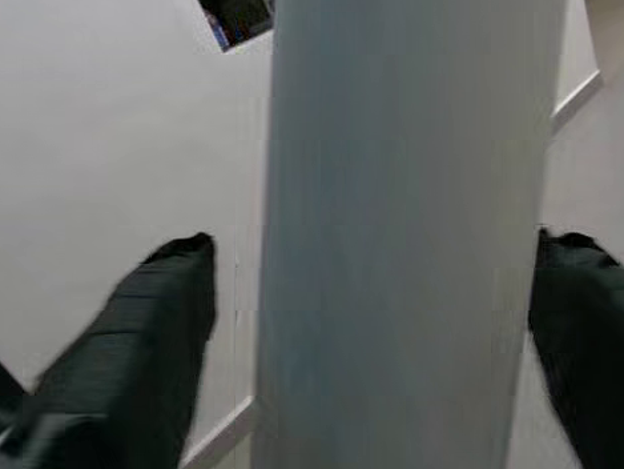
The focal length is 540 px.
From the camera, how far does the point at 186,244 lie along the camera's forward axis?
10.6 centimetres

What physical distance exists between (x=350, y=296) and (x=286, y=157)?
21 mm

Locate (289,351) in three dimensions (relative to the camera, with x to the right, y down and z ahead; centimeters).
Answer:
(-0.3, 1.7, 8.0)

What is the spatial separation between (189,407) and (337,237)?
0.038m

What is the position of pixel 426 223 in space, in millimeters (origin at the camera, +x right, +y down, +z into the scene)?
(15, -2, 69)

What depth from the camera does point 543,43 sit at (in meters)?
0.071

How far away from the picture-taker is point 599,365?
78 millimetres

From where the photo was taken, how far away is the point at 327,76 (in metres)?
0.067

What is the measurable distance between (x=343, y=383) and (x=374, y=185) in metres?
0.029

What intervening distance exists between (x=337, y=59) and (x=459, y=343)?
4.1 centimetres

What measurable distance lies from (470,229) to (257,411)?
4.3 cm

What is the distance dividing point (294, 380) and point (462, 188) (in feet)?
0.120

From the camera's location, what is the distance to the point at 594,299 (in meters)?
0.079

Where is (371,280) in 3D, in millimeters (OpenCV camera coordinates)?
(8, 6, 73)

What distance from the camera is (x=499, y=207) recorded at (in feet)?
0.236

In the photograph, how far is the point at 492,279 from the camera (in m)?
0.073

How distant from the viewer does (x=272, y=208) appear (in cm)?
8.1

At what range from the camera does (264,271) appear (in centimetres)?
8.5
